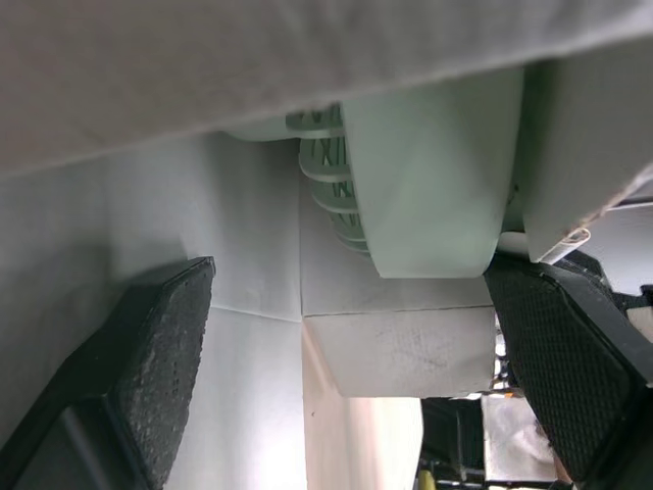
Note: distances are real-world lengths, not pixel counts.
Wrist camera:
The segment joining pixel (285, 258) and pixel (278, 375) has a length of 4.8 cm.
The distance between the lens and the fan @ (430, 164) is 6.4 cm.
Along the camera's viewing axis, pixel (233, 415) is 12.5 cm out.
